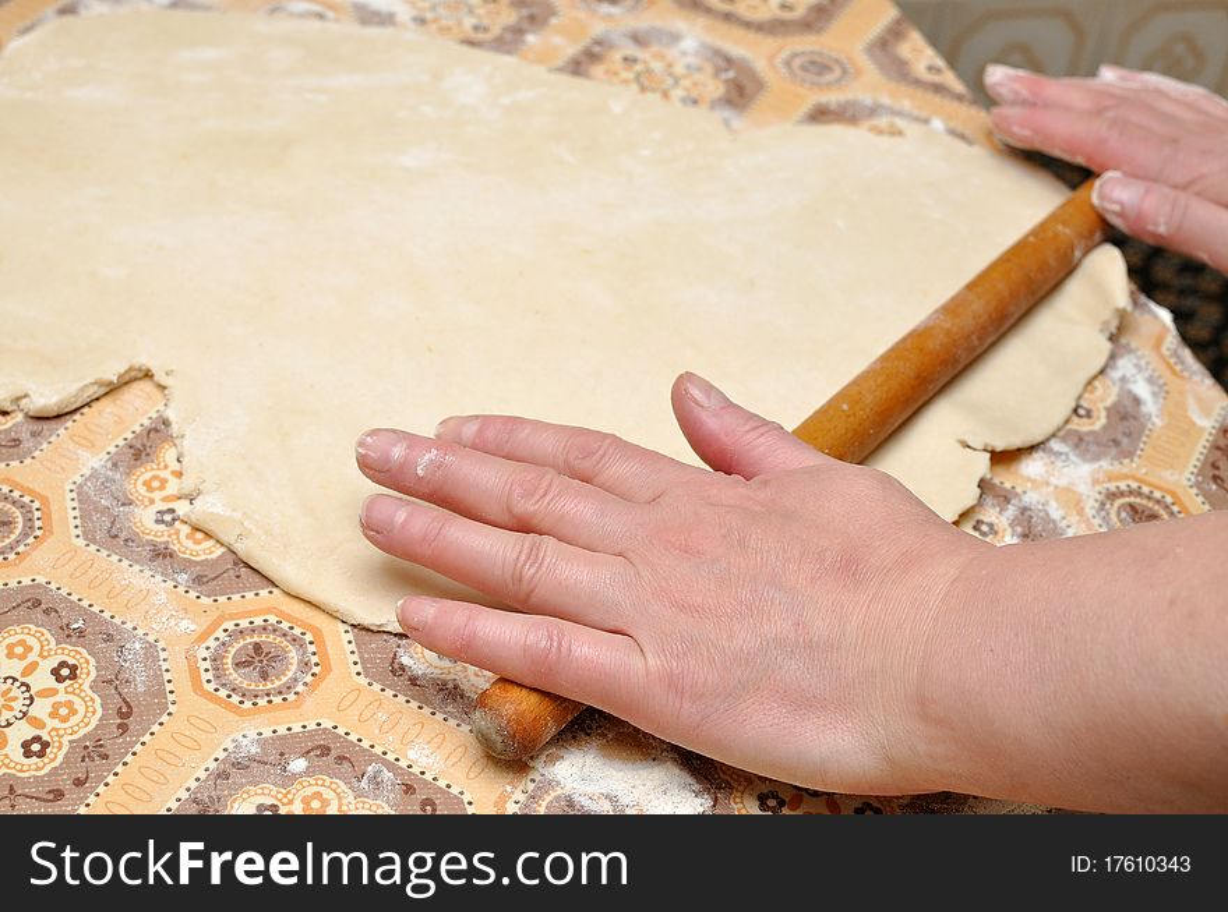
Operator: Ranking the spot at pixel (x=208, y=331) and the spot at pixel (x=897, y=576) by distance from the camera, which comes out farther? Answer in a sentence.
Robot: Seen from the camera, of the spot at pixel (x=208, y=331) and the spot at pixel (x=897, y=576) the further one is the spot at pixel (x=208, y=331).
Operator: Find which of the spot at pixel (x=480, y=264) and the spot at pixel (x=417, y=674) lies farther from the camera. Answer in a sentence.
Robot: For the spot at pixel (x=480, y=264) versus the spot at pixel (x=417, y=674), the deeper object is the spot at pixel (x=480, y=264).
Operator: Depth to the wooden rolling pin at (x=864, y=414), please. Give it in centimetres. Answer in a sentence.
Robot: The photo places the wooden rolling pin at (x=864, y=414) at a depth of 57.7 cm.
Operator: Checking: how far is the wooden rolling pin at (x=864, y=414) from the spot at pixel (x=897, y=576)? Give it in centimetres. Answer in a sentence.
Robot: The vector from the wooden rolling pin at (x=864, y=414) to the spot at pixel (x=897, y=576) has a length of 10.7 cm.
